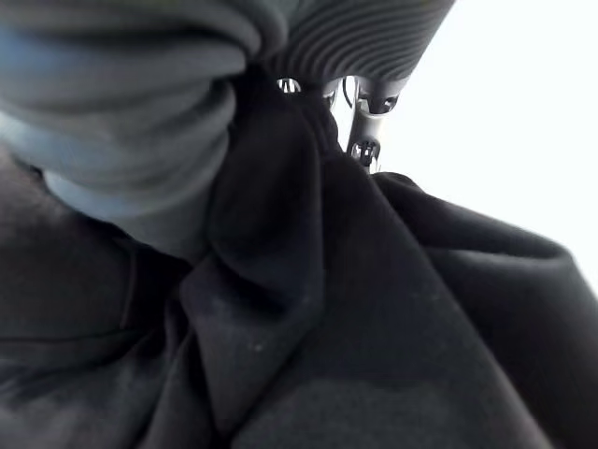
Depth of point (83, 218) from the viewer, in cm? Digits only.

6.7

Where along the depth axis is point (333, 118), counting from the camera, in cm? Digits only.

8.5

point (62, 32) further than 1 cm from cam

Yep

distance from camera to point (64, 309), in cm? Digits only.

6.6

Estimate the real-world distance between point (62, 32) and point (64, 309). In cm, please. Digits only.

5.7

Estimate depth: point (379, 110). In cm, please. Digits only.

10.8

